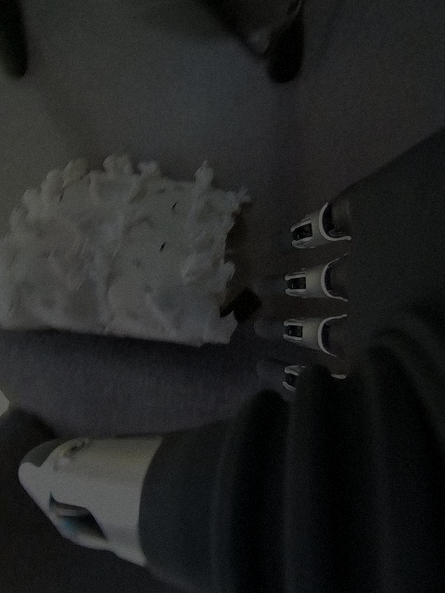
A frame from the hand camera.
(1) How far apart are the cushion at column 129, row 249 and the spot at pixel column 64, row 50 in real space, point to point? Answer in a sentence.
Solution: The direct distance between the cushion at column 129, row 249 and the spot at pixel column 64, row 50 works out to 0.384 m.
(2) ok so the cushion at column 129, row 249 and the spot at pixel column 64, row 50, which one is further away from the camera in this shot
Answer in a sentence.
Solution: From the camera's viewpoint, the farther of the cushion at column 129, row 249 and the spot at pixel column 64, row 50 is the spot at pixel column 64, row 50.
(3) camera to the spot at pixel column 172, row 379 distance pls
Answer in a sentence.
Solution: The distance from the camera to the spot at pixel column 172, row 379 is 0.472 m.
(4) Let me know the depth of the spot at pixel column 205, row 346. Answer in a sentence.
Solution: The spot at pixel column 205, row 346 has a depth from the camera of 0.486 m.
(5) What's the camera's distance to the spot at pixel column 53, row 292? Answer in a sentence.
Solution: From the viewpoint of this photo, the spot at pixel column 53, row 292 is 0.440 m away.
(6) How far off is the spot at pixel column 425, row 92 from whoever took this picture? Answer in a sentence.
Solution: The camera sees the spot at pixel column 425, row 92 at a depth of 0.480 m.
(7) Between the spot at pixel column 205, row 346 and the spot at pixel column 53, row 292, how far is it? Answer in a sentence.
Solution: distance from the spot at pixel column 53, row 292 to the spot at pixel column 205, row 346 is roughly 0.249 m
